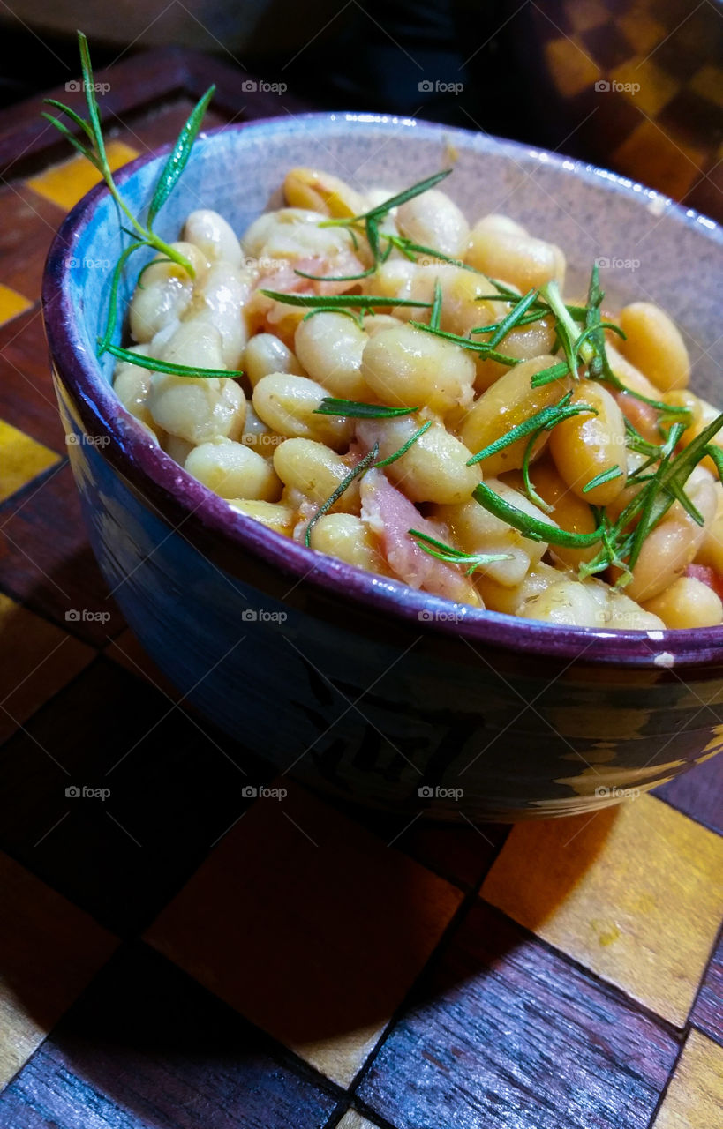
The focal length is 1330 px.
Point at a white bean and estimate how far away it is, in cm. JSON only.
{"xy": [418, 370], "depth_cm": 18.6}
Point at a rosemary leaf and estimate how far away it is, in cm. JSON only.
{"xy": [169, 365], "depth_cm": 18.9}
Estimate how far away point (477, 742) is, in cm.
17.0
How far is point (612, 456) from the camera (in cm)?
19.2
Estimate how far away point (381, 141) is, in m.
0.251
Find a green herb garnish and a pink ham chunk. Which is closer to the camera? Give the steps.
Green herb garnish: at (103, 168), depth ≈ 20.4 cm
Pink ham chunk: at (403, 547), depth ≈ 17.7 cm
Comparison: 17.7 < 20.4
Closer to the camera: pink ham chunk
